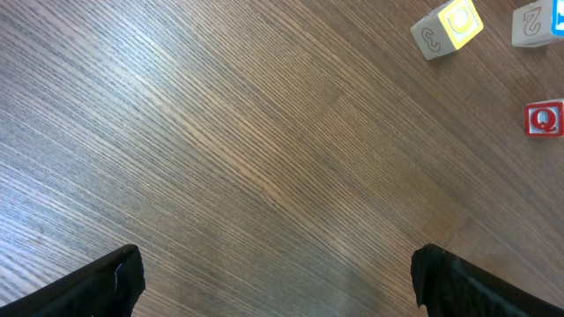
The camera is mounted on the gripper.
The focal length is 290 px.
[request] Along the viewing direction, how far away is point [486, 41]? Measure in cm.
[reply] It's roughly 24.6 cm from the lens.
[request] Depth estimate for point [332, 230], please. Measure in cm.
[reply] The depth is 22.4 cm.
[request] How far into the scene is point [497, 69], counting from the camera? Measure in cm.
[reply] Approximately 25.1 cm.
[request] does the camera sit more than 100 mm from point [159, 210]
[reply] Yes.
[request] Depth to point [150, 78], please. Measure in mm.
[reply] 185 mm, roughly.
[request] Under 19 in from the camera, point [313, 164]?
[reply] Yes.
